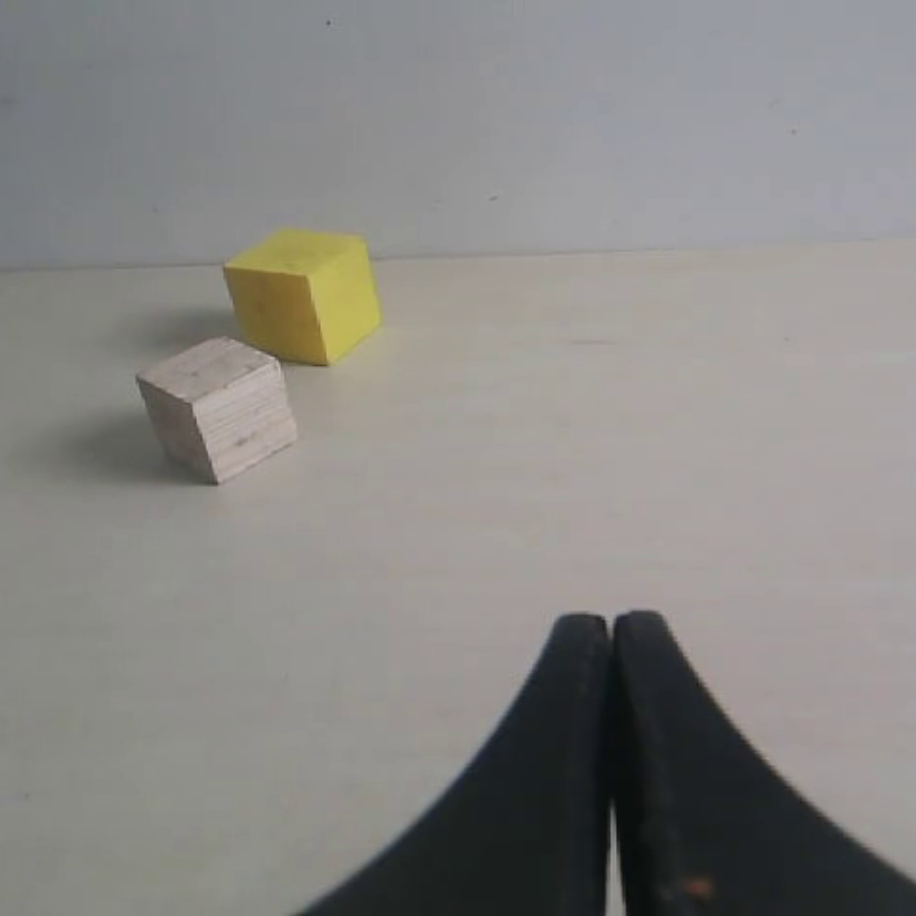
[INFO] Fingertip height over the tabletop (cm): 18.1
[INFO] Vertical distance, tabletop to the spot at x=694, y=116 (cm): 9.4
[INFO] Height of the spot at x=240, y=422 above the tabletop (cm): 2.7
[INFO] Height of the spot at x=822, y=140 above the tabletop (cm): 7.4
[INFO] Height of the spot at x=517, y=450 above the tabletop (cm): 0.0
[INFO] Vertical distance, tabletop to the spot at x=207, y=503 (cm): 0.0
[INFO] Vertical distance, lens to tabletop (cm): 27.5
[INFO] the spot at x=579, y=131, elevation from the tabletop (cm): 8.8
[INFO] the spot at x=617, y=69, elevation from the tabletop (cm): 12.7
